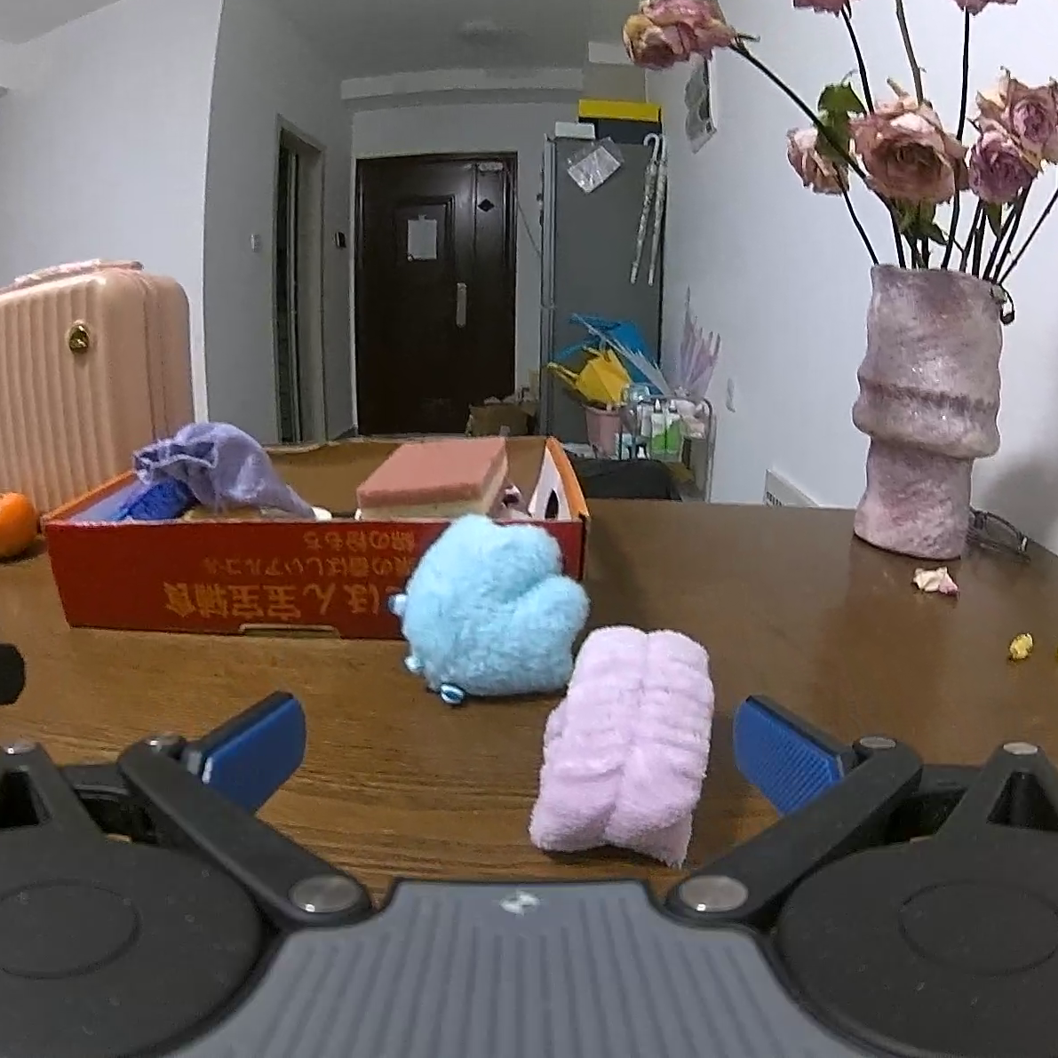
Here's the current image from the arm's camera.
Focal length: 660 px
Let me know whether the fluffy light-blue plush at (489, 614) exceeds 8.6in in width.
Nope.
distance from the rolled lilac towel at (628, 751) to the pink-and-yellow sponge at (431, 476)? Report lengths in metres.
0.216
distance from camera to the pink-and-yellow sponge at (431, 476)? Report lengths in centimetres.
36.9
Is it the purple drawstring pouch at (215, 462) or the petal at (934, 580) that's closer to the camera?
purple drawstring pouch
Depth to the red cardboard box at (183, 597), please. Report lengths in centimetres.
34.5
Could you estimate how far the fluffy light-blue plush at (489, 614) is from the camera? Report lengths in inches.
11.8
